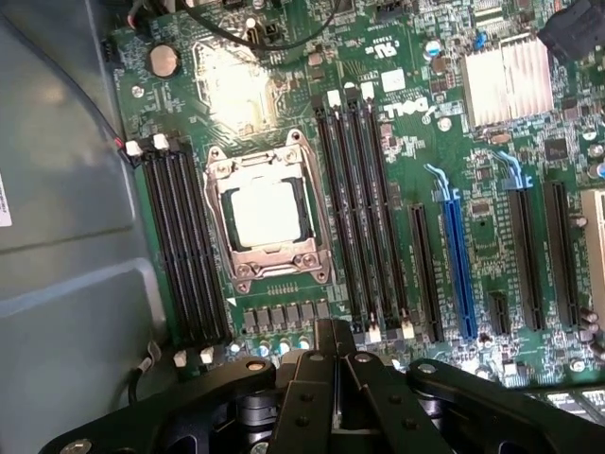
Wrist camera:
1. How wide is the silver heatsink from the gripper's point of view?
Approximately 4.7cm.
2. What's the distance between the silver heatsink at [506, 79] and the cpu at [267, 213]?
Approximately 16.4cm.
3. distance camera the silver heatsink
Approximately 21.4cm.
